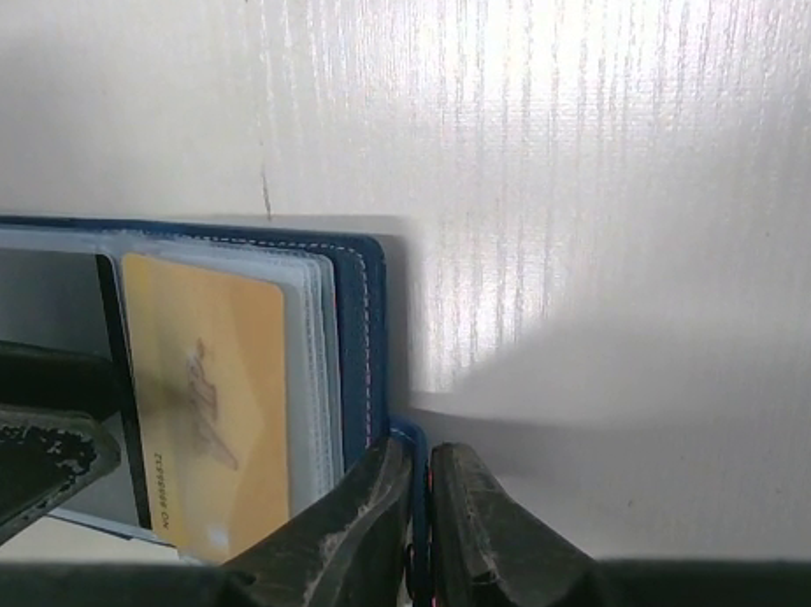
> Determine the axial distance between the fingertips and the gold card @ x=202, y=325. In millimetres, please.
Approximately 32 millimetres.
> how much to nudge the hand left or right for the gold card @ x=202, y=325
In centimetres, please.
Left 5.2 centimetres.
